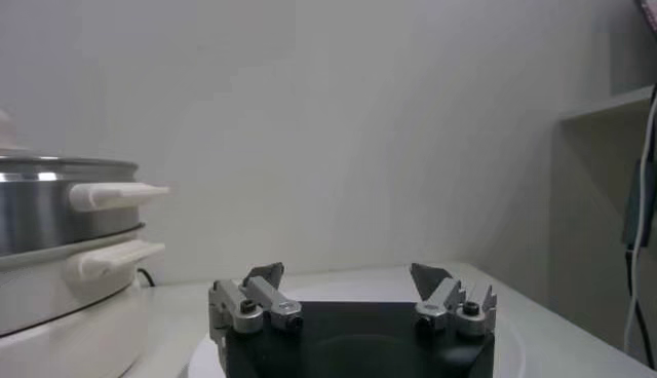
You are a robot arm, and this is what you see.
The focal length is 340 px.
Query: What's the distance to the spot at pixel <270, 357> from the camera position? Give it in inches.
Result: about 4.6 in
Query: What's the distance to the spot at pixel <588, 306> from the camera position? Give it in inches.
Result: about 28.4 in
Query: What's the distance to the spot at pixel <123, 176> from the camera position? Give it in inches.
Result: about 13.6 in
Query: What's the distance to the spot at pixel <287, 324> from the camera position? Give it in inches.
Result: about 5.3 in
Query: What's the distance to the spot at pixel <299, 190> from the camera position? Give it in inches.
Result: about 26.3 in
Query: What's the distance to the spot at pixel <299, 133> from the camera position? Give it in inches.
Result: about 26.2 in
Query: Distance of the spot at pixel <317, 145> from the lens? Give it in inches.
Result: about 26.3 in
